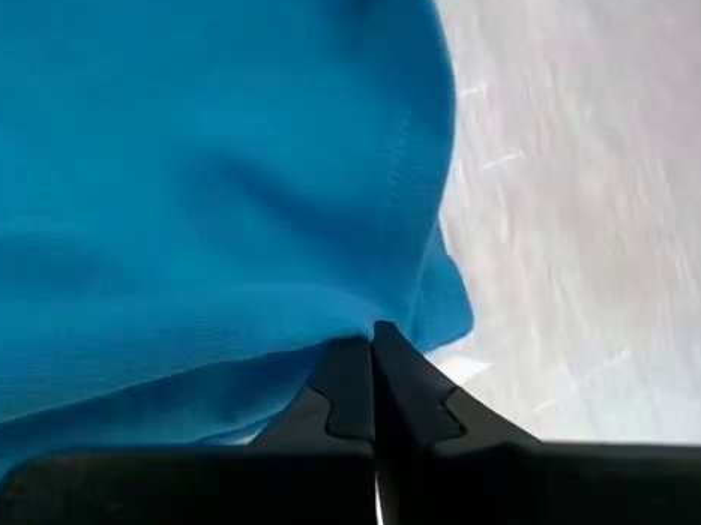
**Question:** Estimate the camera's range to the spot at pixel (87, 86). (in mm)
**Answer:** 127 mm

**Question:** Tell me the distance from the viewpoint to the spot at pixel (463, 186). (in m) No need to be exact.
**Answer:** 0.17 m

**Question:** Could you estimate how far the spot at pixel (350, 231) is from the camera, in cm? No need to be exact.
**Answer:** 14 cm

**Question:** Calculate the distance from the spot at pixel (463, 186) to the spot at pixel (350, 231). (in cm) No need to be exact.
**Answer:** 5 cm

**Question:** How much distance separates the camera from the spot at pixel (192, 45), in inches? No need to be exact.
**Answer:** 5 in

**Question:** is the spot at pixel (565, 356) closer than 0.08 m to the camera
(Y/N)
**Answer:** N

